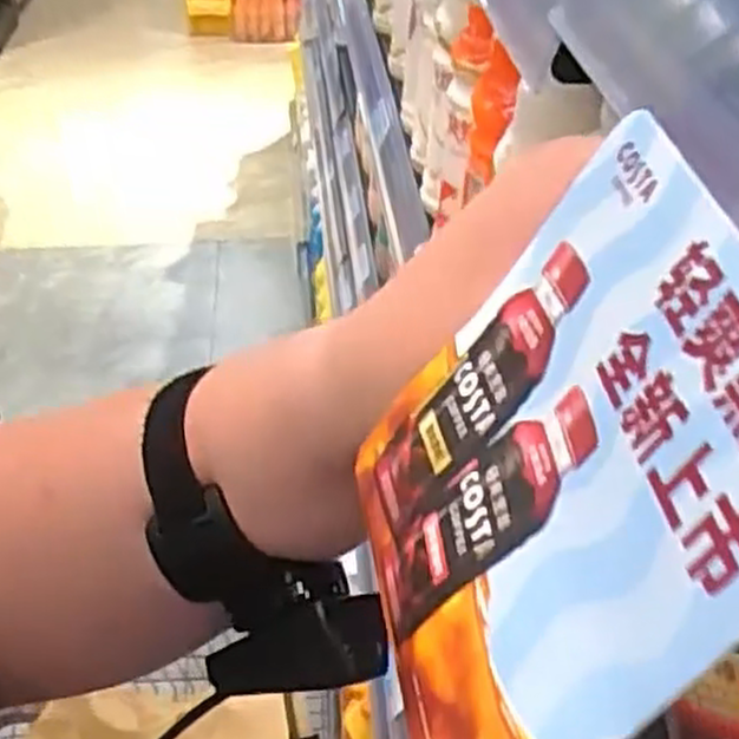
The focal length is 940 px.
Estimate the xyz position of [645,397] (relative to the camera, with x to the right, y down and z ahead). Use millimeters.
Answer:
(35, 4, 121)

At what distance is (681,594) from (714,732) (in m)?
0.129

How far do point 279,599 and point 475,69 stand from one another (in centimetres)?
35.0

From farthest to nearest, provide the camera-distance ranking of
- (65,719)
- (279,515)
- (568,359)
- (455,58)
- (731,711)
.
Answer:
1. (65,719)
2. (455,58)
3. (279,515)
4. (731,711)
5. (568,359)

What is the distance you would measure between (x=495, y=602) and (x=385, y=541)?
0.111ft

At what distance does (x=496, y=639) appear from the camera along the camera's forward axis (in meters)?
0.129

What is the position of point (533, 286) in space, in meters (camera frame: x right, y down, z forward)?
(0.026, -0.013, 0.155)

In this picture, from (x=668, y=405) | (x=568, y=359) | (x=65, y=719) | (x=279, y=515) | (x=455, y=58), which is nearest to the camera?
(x=668, y=405)

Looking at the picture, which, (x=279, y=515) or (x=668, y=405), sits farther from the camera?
(x=279, y=515)

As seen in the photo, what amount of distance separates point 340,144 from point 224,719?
818mm

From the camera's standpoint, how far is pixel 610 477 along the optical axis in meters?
0.122

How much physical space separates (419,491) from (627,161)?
0.061m

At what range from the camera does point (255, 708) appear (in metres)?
1.155

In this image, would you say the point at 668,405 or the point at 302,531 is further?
the point at 302,531

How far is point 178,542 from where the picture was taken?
317 mm

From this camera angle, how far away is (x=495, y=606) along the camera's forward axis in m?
0.133

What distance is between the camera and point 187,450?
1.047 feet

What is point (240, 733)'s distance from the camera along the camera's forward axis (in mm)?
1134

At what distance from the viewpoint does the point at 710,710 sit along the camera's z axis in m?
0.211

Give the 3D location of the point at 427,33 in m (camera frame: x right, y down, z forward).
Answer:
(0.039, -0.227, 0.672)

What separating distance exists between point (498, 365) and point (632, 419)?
0.121 feet

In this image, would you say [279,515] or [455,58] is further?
[455,58]

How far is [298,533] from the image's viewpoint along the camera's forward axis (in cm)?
30.9
